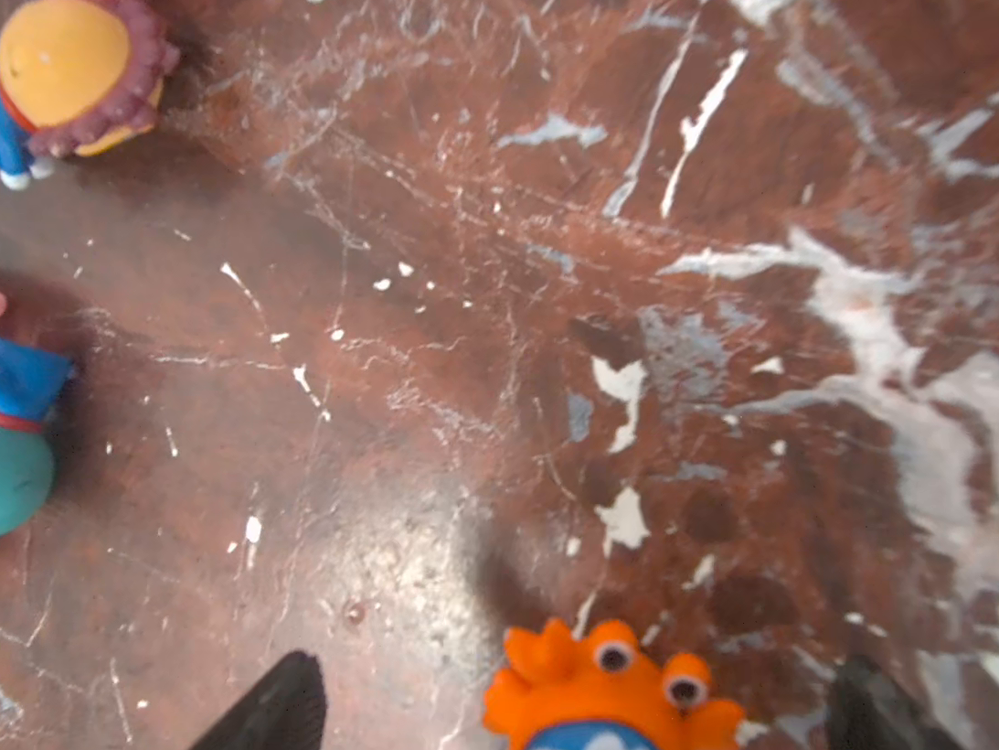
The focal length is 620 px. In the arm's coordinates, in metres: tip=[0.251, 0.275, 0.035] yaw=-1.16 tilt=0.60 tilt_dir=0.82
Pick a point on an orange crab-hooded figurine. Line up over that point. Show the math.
Orange crab-hooded figurine: pixel (617, 726)
Spot straight below the gripper: (569, 664)
Error right in the image: about 0.009 m
Error up in the image: about -0.005 m
Image right, in the arm's axes = (cos(yaw), sin(yaw)) = (cos(-1.16), sin(-1.16)) = (0.399, -0.917)
Image up, in the arm's axes = (-sin(yaw), cos(yaw)) = (0.917, 0.399)
Move = error right * image right + error up * image up = 0.009 * (0.399, -0.917) + (-0.005) * (0.917, 0.399) = (-0.001, -0.010) m
Goal = tip + move = (0.251, 0.275) + (-0.001, -0.010) = (0.250, 0.265) m
Length of the move = sqrt((-0.001)^2 + (-0.010)^2) = 0.010 m
Already lined up (within 0.02 m)? 0.010 < 0.02, so yes
